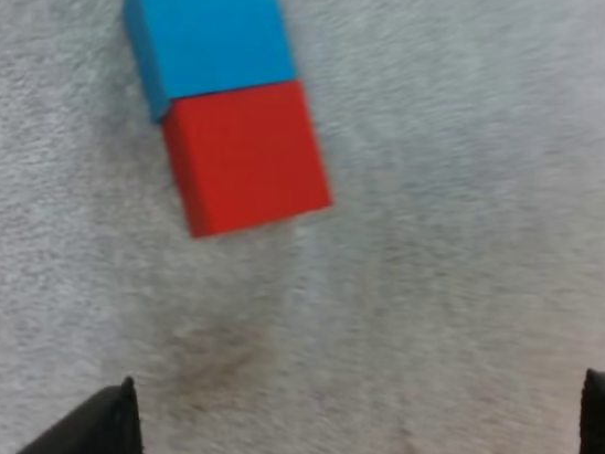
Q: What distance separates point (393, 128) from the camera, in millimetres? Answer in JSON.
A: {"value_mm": 245}
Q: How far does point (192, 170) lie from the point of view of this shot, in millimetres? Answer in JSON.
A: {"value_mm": 184}
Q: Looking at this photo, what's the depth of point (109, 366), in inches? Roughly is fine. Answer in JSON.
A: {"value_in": 8}
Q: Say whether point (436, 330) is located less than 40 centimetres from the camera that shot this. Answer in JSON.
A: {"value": true}
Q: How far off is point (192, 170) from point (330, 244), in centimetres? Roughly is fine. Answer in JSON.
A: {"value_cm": 7}
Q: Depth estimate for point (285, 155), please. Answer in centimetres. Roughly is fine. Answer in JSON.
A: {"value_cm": 19}
